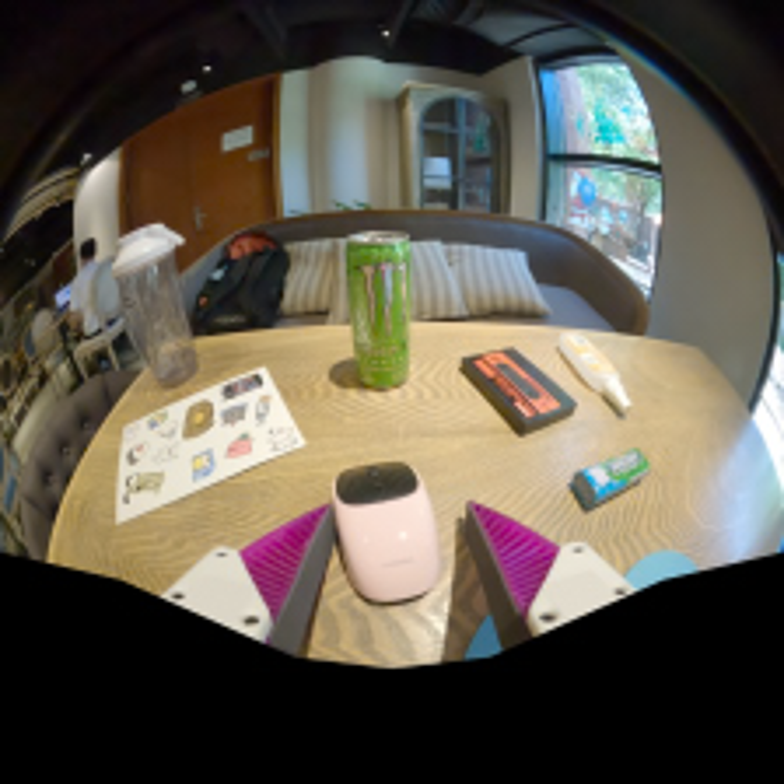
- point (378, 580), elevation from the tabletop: 1 inch
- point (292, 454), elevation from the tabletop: 0 inches
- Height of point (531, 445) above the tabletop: 0 inches
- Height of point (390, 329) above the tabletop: 3 inches
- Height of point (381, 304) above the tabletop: 4 inches
